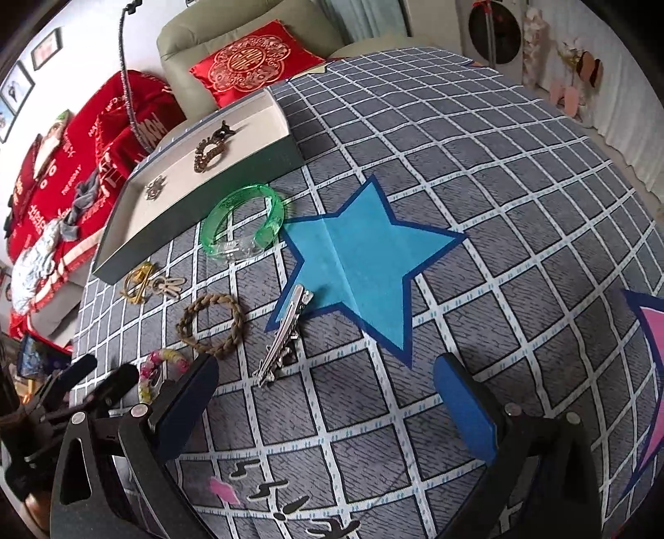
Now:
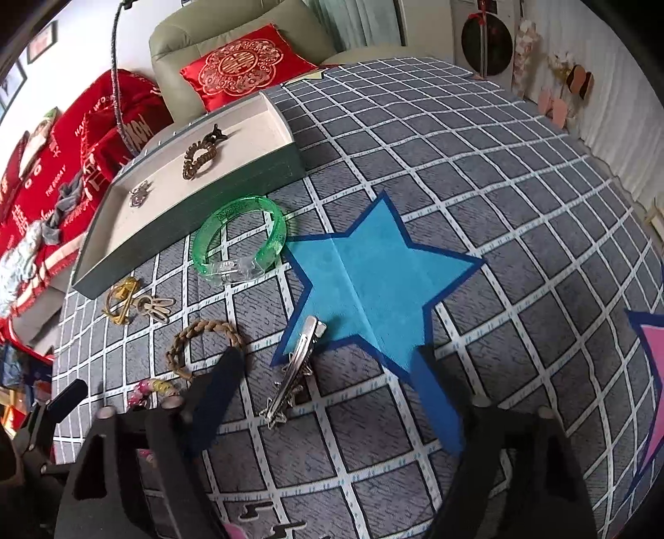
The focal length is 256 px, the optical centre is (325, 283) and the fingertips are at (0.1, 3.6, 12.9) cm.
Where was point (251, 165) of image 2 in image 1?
[253, 157]
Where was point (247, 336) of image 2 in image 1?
[246, 306]
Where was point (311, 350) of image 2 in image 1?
[297, 317]
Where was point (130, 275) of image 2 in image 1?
[147, 260]
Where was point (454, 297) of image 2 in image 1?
[434, 269]
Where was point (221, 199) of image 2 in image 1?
[227, 189]
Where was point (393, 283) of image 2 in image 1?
[376, 257]
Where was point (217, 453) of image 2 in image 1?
[215, 413]
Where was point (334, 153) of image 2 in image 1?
[330, 143]
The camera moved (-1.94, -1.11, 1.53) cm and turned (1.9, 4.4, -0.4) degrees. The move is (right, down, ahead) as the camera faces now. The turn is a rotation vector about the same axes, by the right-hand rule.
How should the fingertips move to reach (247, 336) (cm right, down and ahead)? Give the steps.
Same point in image 1: (246, 306)
Lens distortion: small
With the camera's turn undone = (246, 306) rotated by (-1.9, -4.4, 0.4) degrees = (223, 315)
Parallax in x = 223 - 247 = -24 px
Pixels from centre = 223 - 325 = -102 px
Depth = (focal length * move right - pixels from centre * move ahead) / parallax = (256 * (-1.94) - (-102) * 1.53) / (-24) = (-496.64 - (-156.06)) / (-24) = -340.58 / (-24) = 14.2 cm
Right of the camera ~ -4.5 cm
Down from the camera ~ 3.1 cm
From the fingertips = (right, down, depth) - fingertips = (-4.5, 3.1, 14.2) - (0.1, 3.6, 12.9) = (-4.6, -0.5, 1.3) cm
Between the fingers? maybe
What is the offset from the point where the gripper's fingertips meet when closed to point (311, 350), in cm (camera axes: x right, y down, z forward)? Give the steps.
Same point in image 1: (297, 317)
Lens distortion: small
With the camera's turn undone = (297, 317) rotated by (-1.9, -4.4, 0.4) degrees = (276, 326)
Parallax in x = 276 - 311 = -35 px
Pixels from centre = 276 - 325 = -49 px
Depth = (focal length * move right - pixels from centre * move ahead) / parallax = (256 * (-1.94) - (-49) * 1.53) / (-35) = (-496.64 - (-74.97)) / (-35) = -421.67 / (-35) = 12.0 cm
Right of the camera = (x - centre x) * depth / focal length = (311 - 325) * 12.0 / 256 = -0.7 cm
Down from the camera = (y - centre y) * depth / focal length = (350 - 283) * 12.0 / 256 = 3.1 cm
From the fingertips = (right, down, depth) - fingertips = (-0.7, 3.1, 12.0) - (0.1, 3.6, 12.9) = (-0.8, -0.5, -0.9) cm
Between the fingers? yes
